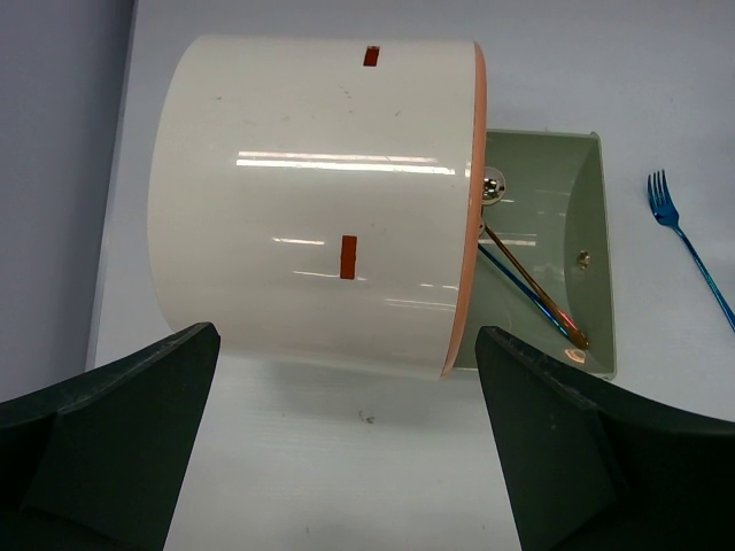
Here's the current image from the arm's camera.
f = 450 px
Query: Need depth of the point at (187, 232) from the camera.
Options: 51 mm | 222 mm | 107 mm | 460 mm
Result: 222 mm
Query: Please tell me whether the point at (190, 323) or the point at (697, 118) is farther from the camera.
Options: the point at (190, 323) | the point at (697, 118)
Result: the point at (697, 118)
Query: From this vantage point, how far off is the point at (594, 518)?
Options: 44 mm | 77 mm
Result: 77 mm
